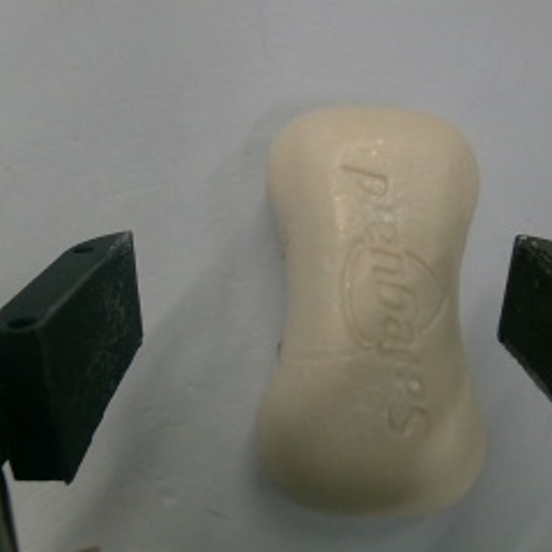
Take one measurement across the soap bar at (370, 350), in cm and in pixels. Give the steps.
True span ≈ 8.9 cm
Opposite edges: (370, 109), (370, 514)
Span in pixels = 514 - 109 = 405 px
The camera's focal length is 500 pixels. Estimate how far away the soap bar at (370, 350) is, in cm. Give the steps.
Depth = focal length · true span / span in pixels = 500 · 8.9 / 405 = 11.0 cm
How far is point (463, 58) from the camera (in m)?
0.149
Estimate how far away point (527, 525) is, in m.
0.130
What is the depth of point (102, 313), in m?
0.088
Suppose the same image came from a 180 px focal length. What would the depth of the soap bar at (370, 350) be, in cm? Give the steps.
Depth = focal length · true span / span in pixels = 180 · 8.9 / 405 = 4.0 cm
